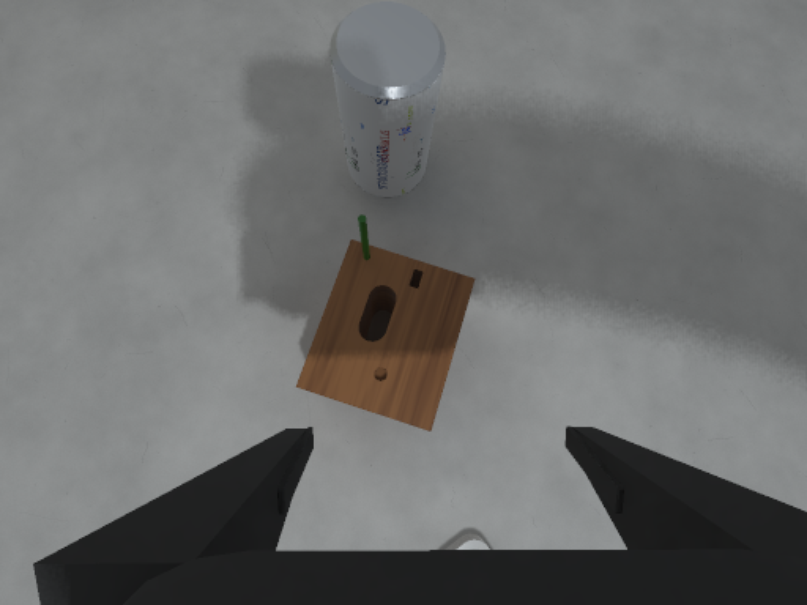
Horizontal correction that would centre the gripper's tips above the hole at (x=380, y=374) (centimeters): 3
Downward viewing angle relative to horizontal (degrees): 77
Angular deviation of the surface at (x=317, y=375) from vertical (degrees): 90
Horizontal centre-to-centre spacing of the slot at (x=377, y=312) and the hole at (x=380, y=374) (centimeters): 4
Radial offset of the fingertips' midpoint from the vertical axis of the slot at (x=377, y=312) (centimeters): 6
